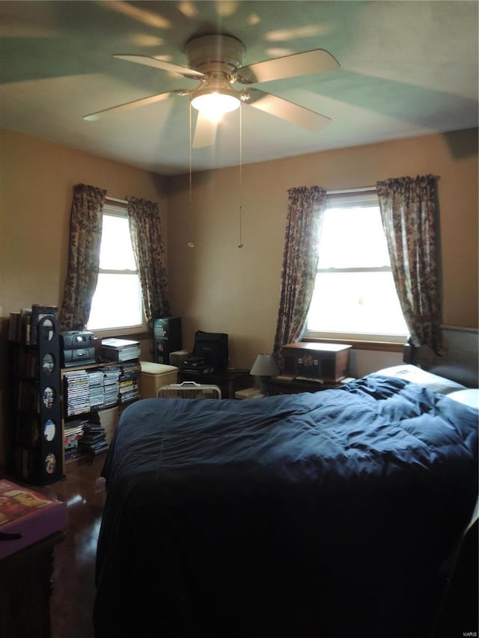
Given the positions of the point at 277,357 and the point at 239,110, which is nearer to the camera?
the point at 239,110

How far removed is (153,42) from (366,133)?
6.26 feet

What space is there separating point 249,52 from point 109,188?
2.32m

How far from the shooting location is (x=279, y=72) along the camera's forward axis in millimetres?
1812

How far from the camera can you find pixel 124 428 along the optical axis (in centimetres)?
222

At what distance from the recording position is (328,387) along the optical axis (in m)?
3.34

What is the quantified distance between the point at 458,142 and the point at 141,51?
243cm

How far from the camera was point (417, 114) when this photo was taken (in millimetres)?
2852

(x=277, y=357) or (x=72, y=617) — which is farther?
(x=277, y=357)

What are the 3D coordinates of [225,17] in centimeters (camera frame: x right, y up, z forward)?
(-6, 134, 181)

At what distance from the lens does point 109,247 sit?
13.6 ft

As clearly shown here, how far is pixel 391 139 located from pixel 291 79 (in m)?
1.39

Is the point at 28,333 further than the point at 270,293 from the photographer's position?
No

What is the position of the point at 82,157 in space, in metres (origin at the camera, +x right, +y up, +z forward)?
(-1.43, 1.47, 3.72)

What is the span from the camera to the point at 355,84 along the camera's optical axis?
241 cm

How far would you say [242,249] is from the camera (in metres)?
4.17

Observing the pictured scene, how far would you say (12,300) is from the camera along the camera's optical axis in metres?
3.26

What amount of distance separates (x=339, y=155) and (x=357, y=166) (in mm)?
202

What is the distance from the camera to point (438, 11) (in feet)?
5.78

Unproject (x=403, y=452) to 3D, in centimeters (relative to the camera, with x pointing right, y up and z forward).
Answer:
(71, -58, 175)

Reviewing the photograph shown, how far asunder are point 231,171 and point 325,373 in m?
2.27

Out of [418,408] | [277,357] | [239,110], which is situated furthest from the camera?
[277,357]

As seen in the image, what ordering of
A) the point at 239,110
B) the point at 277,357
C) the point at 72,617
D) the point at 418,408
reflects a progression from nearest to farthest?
the point at 72,617 < the point at 418,408 < the point at 239,110 < the point at 277,357
